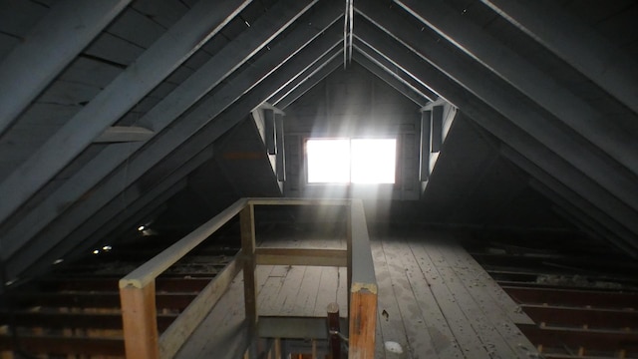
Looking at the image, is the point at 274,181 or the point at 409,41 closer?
the point at 409,41

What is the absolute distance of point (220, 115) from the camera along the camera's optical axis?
317 cm

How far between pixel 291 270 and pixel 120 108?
2.75 metres

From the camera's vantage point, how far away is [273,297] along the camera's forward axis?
10.6ft

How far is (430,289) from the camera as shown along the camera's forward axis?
3350 mm

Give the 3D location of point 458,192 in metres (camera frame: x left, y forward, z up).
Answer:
(-2.17, 5.00, -0.21)

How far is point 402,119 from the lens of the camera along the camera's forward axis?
487cm

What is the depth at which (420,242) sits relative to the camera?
4758 mm

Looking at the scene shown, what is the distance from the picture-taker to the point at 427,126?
4543mm

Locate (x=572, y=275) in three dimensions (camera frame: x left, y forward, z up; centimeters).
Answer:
(-305, 386, -116)

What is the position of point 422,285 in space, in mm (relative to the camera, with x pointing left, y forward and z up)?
(-1105, 3432, -1137)

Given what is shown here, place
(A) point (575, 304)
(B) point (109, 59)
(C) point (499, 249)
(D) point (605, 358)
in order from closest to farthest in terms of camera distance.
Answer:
(B) point (109, 59)
(D) point (605, 358)
(A) point (575, 304)
(C) point (499, 249)

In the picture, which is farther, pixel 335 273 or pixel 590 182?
pixel 335 273

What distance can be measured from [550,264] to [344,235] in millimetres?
2773

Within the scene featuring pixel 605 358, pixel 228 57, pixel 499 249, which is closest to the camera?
pixel 228 57

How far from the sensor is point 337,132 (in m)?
5.00

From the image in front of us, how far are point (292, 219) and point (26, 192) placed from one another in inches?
164

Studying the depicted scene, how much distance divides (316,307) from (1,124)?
8.53ft

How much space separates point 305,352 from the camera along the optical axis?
3092mm

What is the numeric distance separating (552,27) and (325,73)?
3381mm

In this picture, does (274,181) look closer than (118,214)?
No

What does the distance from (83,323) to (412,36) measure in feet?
12.8

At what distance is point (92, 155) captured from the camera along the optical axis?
7.39ft
